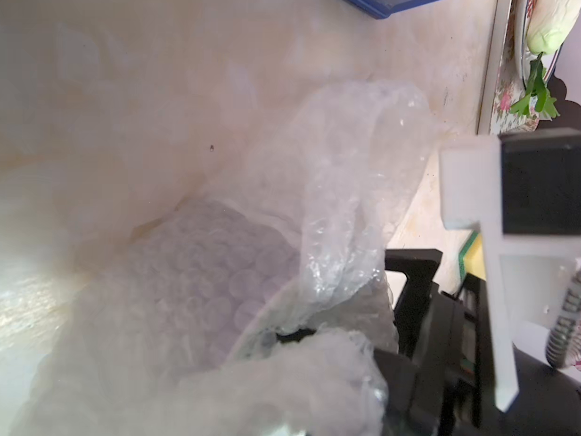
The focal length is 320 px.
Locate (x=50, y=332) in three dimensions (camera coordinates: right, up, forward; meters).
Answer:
(-0.096, -0.043, 0.149)

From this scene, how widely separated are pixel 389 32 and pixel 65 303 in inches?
9.32

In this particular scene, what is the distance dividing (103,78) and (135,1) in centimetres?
3.0

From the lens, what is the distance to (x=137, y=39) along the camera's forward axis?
133 mm

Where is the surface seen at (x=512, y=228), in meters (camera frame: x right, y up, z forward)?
(0.073, -0.003, 0.094)

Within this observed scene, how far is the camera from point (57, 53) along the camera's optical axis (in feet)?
0.399

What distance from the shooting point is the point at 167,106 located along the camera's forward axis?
14.7cm

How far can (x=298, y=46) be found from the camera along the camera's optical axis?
0.176 meters

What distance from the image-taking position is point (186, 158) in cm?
15.8

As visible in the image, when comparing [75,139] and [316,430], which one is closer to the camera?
[316,430]

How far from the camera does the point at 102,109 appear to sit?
13.4 centimetres

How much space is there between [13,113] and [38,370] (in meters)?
0.095

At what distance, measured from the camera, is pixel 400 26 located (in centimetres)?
22.1

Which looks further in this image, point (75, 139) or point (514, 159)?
point (75, 139)

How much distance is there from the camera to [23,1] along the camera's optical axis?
113 mm

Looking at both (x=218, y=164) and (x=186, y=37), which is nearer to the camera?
(x=186, y=37)

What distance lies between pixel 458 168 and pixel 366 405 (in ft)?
0.237
